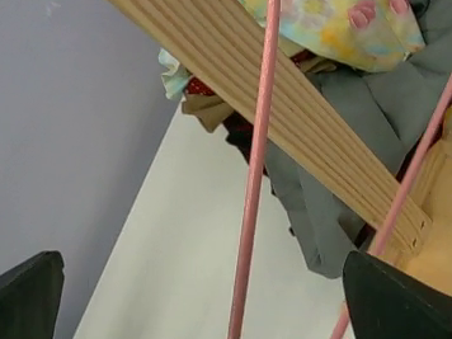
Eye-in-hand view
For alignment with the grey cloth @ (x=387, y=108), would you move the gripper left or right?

Right for the grey cloth.

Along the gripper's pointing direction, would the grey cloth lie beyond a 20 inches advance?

Nope

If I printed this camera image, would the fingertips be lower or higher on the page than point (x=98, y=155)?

In the camera image, the fingertips appear lower than point (x=98, y=155).

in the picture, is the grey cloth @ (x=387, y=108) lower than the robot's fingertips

Nope.

